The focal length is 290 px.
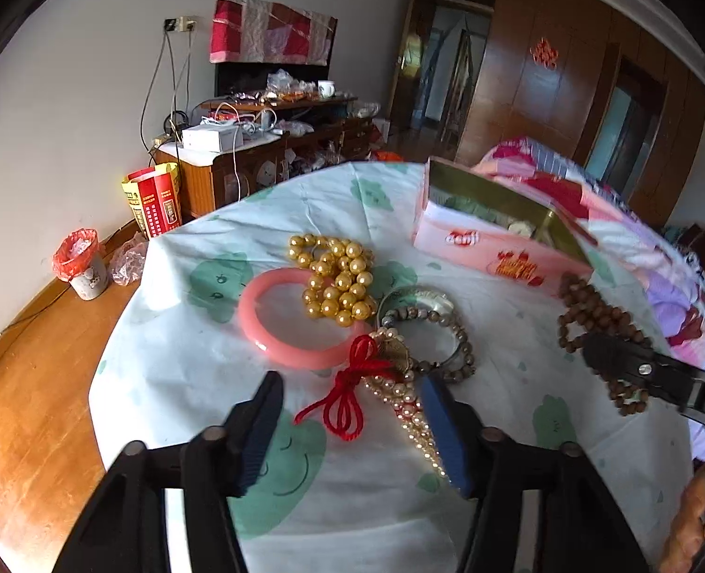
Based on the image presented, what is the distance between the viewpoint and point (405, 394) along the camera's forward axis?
13.7 cm

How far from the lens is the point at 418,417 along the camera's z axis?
5.19 inches

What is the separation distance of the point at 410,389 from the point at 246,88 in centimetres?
159.0

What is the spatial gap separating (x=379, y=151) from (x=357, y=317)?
2.432 metres

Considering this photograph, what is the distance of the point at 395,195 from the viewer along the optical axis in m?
0.328

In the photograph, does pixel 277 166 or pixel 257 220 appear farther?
pixel 277 166

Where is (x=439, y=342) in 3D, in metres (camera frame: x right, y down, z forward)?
(0.057, 0.037, 0.182)

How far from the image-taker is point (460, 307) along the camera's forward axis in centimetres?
21.2

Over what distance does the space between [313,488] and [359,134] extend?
6.715 feet

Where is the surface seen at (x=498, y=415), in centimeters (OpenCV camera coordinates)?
(8.9, 7.7, 14.6)

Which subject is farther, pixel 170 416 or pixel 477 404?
pixel 477 404

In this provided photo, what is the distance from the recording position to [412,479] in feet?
0.366

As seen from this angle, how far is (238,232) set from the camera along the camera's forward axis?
0.218m

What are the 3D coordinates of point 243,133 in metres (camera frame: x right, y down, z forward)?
(-0.455, -0.654, 1.035)

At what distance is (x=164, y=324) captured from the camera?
14.1 cm

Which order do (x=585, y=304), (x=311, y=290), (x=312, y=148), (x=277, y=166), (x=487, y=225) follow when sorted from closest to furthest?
(x=585, y=304) < (x=311, y=290) < (x=487, y=225) < (x=277, y=166) < (x=312, y=148)

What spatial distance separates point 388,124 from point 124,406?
308.7 centimetres

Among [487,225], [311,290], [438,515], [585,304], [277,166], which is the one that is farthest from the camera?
[277,166]

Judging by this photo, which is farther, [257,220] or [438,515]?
[257,220]

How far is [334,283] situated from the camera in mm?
190

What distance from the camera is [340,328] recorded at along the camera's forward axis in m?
0.173

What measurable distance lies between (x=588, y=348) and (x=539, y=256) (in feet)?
0.475

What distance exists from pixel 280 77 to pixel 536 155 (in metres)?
1.311
